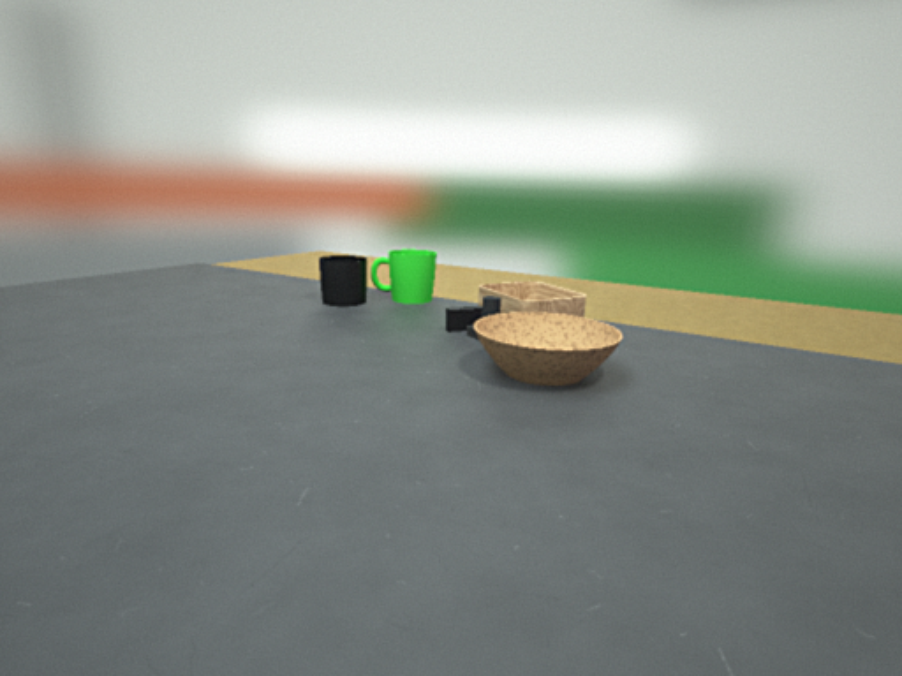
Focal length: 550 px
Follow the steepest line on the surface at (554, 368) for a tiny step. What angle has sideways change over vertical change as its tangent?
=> 37 deg
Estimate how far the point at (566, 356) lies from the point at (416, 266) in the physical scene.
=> 39.1cm
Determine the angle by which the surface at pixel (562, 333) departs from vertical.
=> 35 deg
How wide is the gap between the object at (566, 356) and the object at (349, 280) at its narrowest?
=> 28.4cm
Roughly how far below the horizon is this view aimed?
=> 16 deg
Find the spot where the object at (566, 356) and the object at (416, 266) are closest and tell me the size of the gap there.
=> 25.6cm
